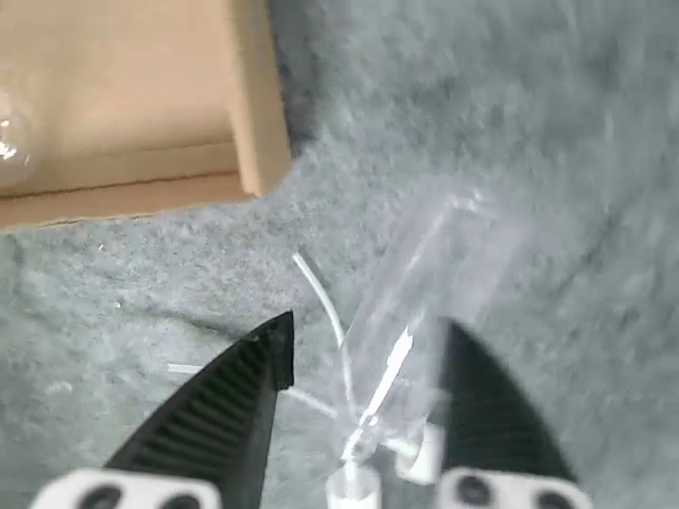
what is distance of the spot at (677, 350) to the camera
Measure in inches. Around 7.7 in
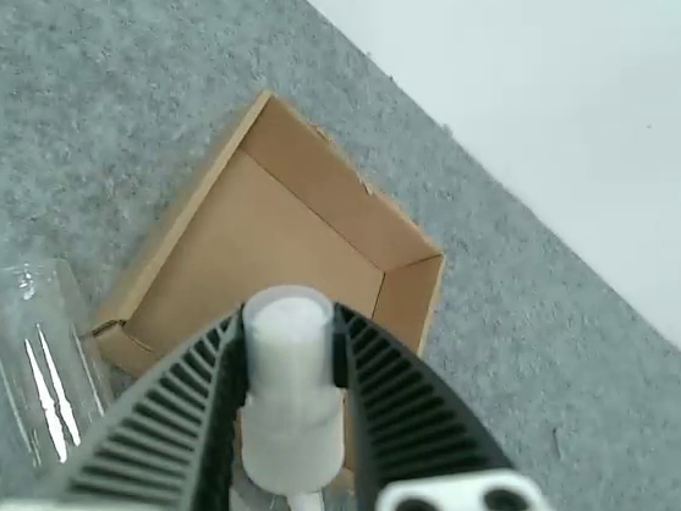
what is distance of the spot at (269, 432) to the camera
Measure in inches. Around 5.3 in
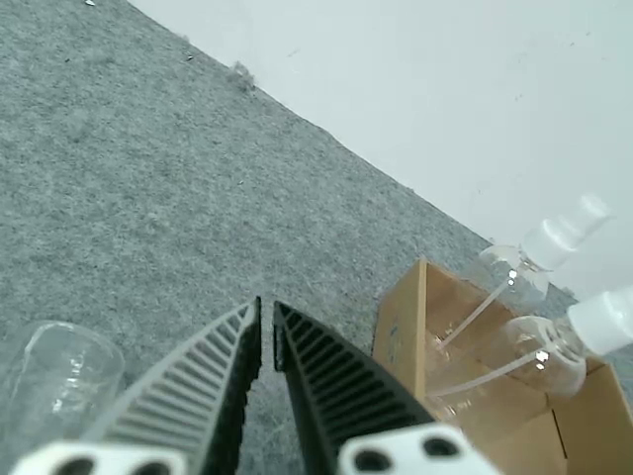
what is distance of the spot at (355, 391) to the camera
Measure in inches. Around 3.3 in
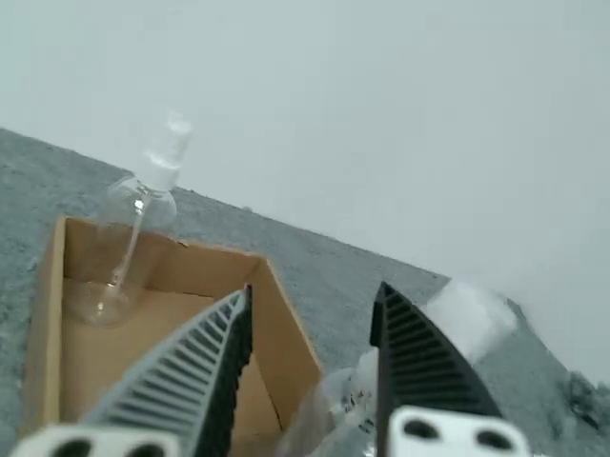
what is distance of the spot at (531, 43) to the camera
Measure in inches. Around 21.3 in
